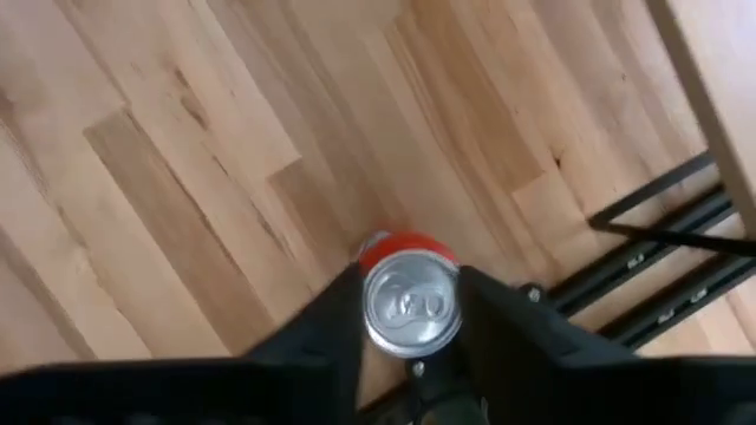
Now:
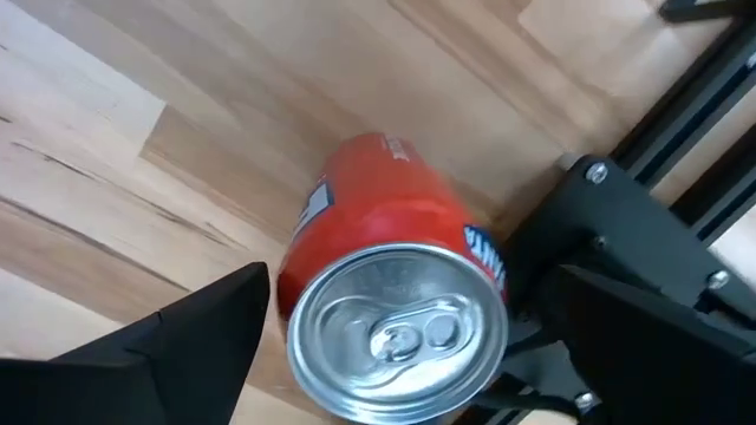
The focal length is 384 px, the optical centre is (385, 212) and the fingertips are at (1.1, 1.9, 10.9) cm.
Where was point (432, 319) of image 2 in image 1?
[432, 296]
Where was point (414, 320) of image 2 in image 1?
[423, 293]
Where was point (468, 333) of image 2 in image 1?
[446, 310]
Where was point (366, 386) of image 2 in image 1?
[390, 327]
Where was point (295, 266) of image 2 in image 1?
[369, 254]
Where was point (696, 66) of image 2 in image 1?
[604, 258]
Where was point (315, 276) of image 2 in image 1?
[384, 258]
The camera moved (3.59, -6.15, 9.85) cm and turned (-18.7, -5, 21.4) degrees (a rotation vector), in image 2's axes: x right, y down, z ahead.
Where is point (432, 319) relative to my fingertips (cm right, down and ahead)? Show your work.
In image 1: (432, 296)
Lens distortion: small
Corrected for the turn = (432, 296) rotated by (18.7, 5, -21.4) degrees = (470, 143)
Shift in y = 143 - 319 = -176 px
Pixels from centre = 143 - 212 = -69 px
Depth = (focal length × move down - pixels from centre × move ahead) / shift = (384 × (-6.15) - (-69) × 9.85) / (-176) = (-2361.6 - (-679.65)) / (-176) = -1681.95 / (-176) = 9.6 cm
Right of the camera = (x - centre x) × depth / focal length = (432 - 385) × 9.6 / 384 = 1.2 cm
Down from the camera = (y - centre y) × depth / focal length = (319 - 212) × 9.6 / 384 = 2.7 cm
Offset = (right, down, depth) - fingertips = (1.2, 2.7, 9.6) - (1.1, 1.9, 10.9) = (0.1, 0.8, -1.3) cm
Would the fingertips close on that exact spot? yes
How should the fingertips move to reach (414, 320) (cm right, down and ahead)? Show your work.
In image 1: (423, 293)
Lens distortion: small
Corrected for the turn = (423, 293) rotated by (18.7, 5, -21.4) degrees = (460, 143)
Shift in y = 143 - 320 = -177 px
Pixels from centre = 143 - 212 = -69 px
Depth = (focal length × move down - pixels from centre × move ahead) / shift = (384 × (-6.15) - (-69) × 9.85) / (-177) = (-2361.6 - (-679.65)) / (-177) = -1681.95 / (-177) = 9.5 cm
Right of the camera = (x - centre x) × depth / focal length = (414 - 385) × 9.5 / 384 = 0.7 cm
Down from the camera = (y - centre y) × depth / focal length = (320 - 212) × 9.5 / 384 = 2.7 cm
Offset = (right, down, depth) - fingertips = (0.7, 2.7, 9.5) - (1.1, 1.9, 10.9) = (-0.4, 0.8, -1.4) cm
Would the fingertips close on that exact spot? yes
